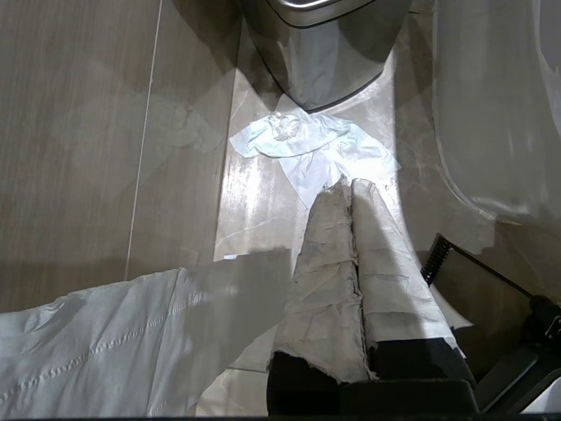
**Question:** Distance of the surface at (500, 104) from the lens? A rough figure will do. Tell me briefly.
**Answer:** Around 17 inches.

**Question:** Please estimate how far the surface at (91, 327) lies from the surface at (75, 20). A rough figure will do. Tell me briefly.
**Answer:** Straight line: 8 inches.

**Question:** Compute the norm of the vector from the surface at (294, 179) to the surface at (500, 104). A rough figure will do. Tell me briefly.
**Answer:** ~12 inches

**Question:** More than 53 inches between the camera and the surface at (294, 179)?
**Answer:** no

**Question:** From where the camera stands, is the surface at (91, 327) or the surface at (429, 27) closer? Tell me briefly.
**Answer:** The surface at (91, 327) sits closer.

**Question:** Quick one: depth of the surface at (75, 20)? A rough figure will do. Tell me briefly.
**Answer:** It's about 10 inches away.

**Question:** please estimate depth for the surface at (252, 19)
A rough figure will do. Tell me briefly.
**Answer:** The surface at (252, 19) sits about 19 inches away.

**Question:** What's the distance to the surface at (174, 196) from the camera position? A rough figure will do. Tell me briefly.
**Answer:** Somewhere near 17 inches.

